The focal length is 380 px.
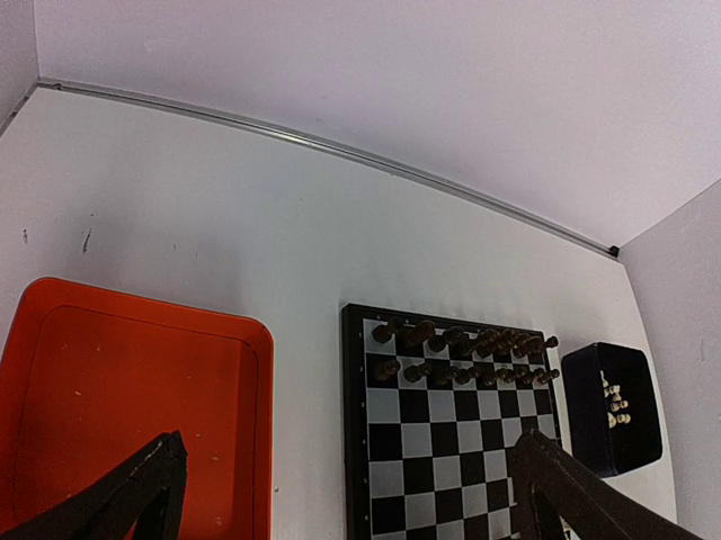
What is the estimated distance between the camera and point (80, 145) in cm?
31.7

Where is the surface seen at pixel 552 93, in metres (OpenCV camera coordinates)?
(0.265, -0.220, 0.419)

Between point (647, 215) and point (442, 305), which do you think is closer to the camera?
point (442, 305)

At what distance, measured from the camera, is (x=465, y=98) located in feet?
1.433

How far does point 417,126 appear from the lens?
0.479m

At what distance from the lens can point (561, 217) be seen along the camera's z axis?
661 mm

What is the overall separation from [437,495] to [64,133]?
1.685ft

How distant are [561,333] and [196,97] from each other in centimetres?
59.3

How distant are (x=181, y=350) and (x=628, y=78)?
60.7 cm

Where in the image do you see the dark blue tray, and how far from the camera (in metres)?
[585,377], 0.421 metres

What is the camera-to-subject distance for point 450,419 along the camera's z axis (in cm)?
33.3

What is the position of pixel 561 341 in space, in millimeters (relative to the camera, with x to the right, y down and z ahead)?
(306, 115, 487)

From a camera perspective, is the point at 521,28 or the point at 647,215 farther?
the point at 647,215

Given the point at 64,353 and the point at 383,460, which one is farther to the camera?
the point at 383,460

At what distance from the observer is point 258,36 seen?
1.169ft

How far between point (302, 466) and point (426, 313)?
0.206 m

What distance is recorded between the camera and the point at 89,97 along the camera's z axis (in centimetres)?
34.8

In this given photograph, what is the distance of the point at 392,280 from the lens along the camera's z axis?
0.404m
